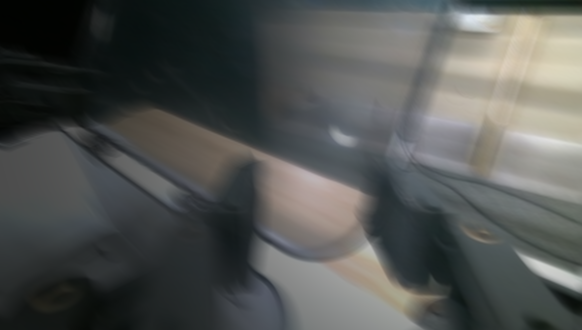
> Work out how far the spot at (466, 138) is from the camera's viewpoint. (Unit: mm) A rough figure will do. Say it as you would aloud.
one thousand four hundred sixty-two millimetres
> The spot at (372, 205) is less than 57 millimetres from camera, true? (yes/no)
no
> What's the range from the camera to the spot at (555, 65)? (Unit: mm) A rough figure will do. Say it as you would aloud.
nine hundred fifteen millimetres
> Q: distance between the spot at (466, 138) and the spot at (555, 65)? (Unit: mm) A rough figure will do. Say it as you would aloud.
five hundred seventy-seven millimetres
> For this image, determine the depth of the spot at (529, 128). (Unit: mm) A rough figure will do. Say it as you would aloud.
one thousand forty-nine millimetres
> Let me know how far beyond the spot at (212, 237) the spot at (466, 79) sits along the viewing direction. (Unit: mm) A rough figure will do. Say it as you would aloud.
one thousand two millimetres
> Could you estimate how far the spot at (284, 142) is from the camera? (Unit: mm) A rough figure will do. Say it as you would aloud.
one hundred nineteen millimetres
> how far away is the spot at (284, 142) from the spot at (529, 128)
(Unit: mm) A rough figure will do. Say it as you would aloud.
one thousand two hundred sixty-seven millimetres
